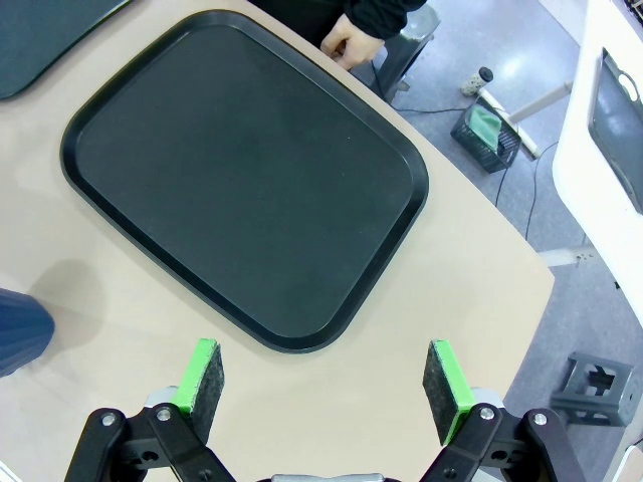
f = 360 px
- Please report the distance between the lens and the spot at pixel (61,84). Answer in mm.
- 298 mm
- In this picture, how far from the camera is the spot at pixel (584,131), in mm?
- 548 mm
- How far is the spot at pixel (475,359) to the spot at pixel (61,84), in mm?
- 574 mm
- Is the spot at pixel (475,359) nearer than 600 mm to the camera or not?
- yes
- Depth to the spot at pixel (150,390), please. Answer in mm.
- 292 mm
